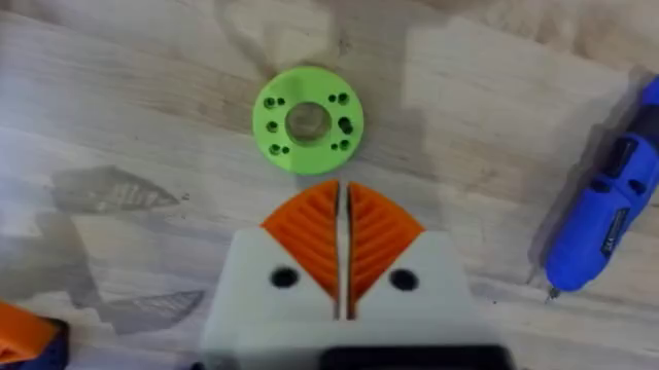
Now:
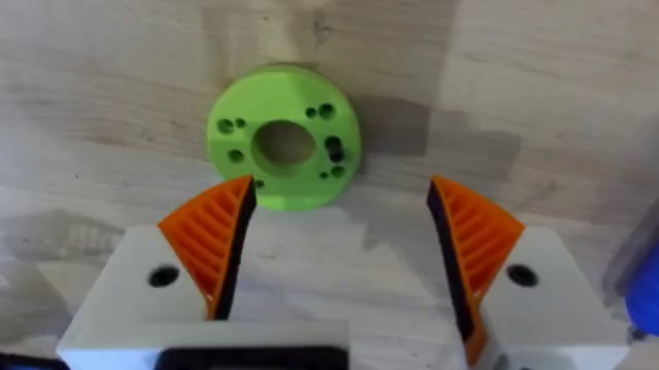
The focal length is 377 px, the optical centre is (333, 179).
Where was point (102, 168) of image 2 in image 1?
[158, 132]
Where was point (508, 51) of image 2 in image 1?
[463, 72]
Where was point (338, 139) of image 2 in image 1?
[347, 119]
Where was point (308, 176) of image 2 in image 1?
[322, 146]
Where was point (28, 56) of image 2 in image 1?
[125, 39]
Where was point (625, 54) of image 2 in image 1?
[536, 82]
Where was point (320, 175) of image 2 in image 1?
[331, 146]
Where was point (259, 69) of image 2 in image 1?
[298, 66]
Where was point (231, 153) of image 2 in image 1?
[269, 124]
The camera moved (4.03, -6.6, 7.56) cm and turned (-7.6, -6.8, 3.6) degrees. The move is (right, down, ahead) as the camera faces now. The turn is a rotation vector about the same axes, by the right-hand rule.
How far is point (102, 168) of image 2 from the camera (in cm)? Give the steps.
Match in image 1: (158, 132)
Lens distortion: small
Without the rotation = (158, 132) rotated by (7.6, 6.8, -3.6) degrees = (202, 93)
Parallax in x = 202 - 102 = 100 px
Pixels from centre = 202 - 333 = -131 px
Depth = (focal length * move right - pixels from centre * move ahead) / parallax = (377 * 4.03 - (-131) * 7.56) / 100 = (1519.31 - (-990.36)) / 100 = 2509.67 / 100 = 25.1 cm
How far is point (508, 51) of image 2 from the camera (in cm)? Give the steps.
Match in image 1: (463, 72)
Lens distortion: small
Without the rotation = (463, 72) rotated by (7.6, 6.8, -3.6) degrees = (514, -2)
Parallax in y = -2 - 51 = -53 px
Pixels from centre = -2 - 179 = -181 px
Depth = (focal length * move down - pixels from centre * move ahead) / parallax = (377 * (-6.6) - (-181) * 7.56) / (-53) = (-2488.2 - (-1368.36)) / (-53) = -1119.84 / (-53) = 21.1 cm
